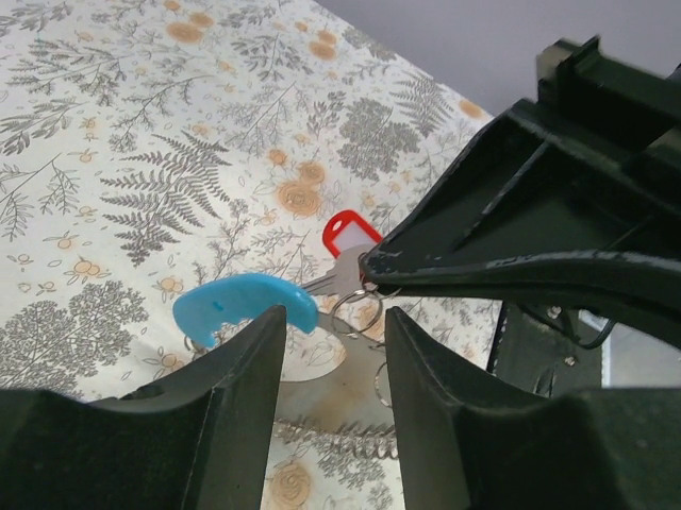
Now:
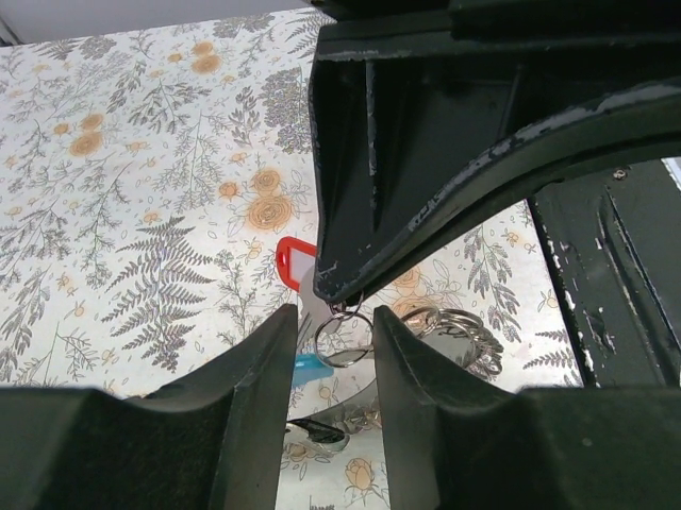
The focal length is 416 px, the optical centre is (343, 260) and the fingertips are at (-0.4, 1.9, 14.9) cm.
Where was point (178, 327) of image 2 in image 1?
[164, 233]
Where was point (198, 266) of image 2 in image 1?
[214, 197]
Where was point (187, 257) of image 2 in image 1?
[209, 184]
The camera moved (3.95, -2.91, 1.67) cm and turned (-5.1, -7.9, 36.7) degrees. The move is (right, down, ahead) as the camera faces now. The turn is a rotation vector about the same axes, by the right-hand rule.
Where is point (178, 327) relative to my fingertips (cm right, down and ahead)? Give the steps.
Match in image 1: (164, 233)
Lens distortion: small
With the camera's turn undone = (164, 233) rotated by (5.1, 7.9, -36.7) degrees = (232, 290)
Shift in x = 232 - 178 = 54 px
Pixels from centre = 232 - 343 = -111 px
Depth = (focal length * move right - pixels from centre * move ahead) / shift = (416 * 3.95 - (-111) * 1.67) / 54 = (1643.2 - (-185.37)) / 54 = 1828.57 / 54 = 33.9 cm
Right of the camera ~ -13.6 cm
Down from the camera ~ 5.5 cm
Offset = (right, down, depth) - fingertips = (-13.6, 5.5, 33.9) - (-0.4, 1.9, 14.9) = (-13.2, 3.6, 19.0) cm
Would the fingertips close on that exact spot? no
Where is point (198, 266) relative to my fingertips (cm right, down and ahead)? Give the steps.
Match in image 1: (214, 197)
Lens distortion: small
With the camera's turn undone = (214, 197) rotated by (5.1, 7.9, -36.7) degrees = (247, 234)
Shift in x = 247 - 198 = 49 px
Pixels from centre = 247 - 343 = -96 px
Depth = (focal length * move right - pixels from centre * move ahead) / shift = (416 * 3.95 - (-96) * 1.67) / 49 = (1643.2 - (-160.32)) / 49 = 1803.52 / 49 = 36.8 cm
Right of the camera = (x - centre x) * depth / focal length = (198 - 343) * 36.8 / 416 = -12.8 cm
Down from the camera = (y - centre y) * depth / focal length = (266 - 260) * 36.8 / 416 = 0.5 cm
Offset = (right, down, depth) - fingertips = (-12.8, 0.5, 36.8) - (-0.4, 1.9, 14.9) = (-12.4, -1.4, 21.9) cm
Would the fingertips close on that exact spot? no
